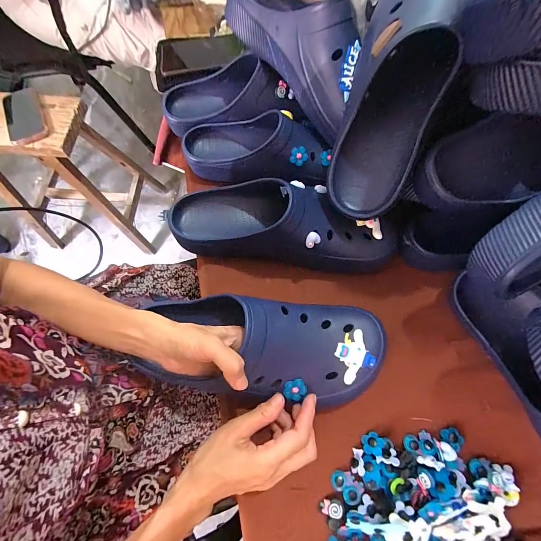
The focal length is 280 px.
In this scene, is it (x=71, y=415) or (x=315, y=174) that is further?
(x=315, y=174)

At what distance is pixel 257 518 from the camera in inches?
12.71

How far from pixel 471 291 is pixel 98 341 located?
446 mm

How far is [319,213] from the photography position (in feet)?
1.154

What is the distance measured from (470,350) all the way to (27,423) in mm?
491

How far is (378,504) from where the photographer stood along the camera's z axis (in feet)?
1.030

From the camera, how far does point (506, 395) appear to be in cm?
36.7

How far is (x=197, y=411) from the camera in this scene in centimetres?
43.7

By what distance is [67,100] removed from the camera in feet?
2.361

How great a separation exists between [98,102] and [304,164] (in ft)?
5.642

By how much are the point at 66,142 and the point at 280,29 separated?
0.601 m

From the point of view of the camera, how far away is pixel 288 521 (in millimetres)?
323

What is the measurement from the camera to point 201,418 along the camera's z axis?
0.431 metres

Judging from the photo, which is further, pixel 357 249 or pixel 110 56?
pixel 110 56

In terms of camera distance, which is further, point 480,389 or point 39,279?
point 480,389

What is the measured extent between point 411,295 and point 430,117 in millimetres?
227

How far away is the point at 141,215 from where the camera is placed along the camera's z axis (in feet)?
4.066

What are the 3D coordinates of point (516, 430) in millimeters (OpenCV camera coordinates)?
(307, 200, 356)

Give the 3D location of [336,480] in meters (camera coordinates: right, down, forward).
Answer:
(0.076, 0.242, 0.328)

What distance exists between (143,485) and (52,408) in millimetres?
195

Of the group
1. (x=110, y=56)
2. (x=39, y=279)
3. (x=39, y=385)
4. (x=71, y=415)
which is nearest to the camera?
(x=39, y=385)

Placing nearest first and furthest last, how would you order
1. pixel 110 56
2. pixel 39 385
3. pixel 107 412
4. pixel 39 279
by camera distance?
pixel 39 385 < pixel 39 279 < pixel 107 412 < pixel 110 56

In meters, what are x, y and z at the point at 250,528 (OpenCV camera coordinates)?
(-0.022, 0.290, 0.321)
